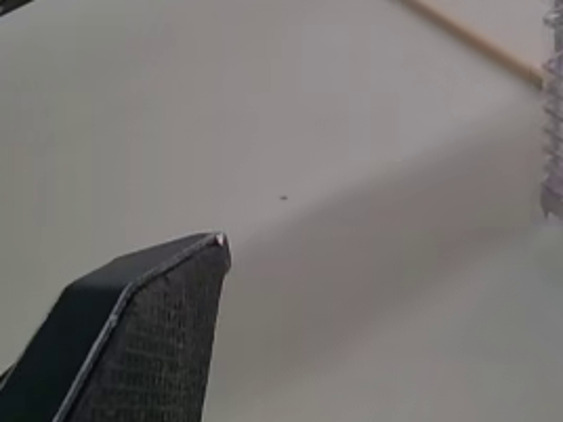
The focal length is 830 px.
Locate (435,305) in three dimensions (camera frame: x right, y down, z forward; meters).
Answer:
(0.065, 0.040, 0.344)

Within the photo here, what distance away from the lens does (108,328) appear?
0.07 metres

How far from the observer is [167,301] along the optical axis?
0.273ft

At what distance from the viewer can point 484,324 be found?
1.086 ft

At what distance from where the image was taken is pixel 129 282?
79mm

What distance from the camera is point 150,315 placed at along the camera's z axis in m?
0.08

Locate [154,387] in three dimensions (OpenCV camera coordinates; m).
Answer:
(-0.011, 0.016, 0.078)

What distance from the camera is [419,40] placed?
507 millimetres

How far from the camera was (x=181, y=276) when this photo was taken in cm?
8.8

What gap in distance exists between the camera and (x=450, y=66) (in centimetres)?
48.0

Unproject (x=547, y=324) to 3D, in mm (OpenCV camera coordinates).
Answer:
(107, 46, 325)

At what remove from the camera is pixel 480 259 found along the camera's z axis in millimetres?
358
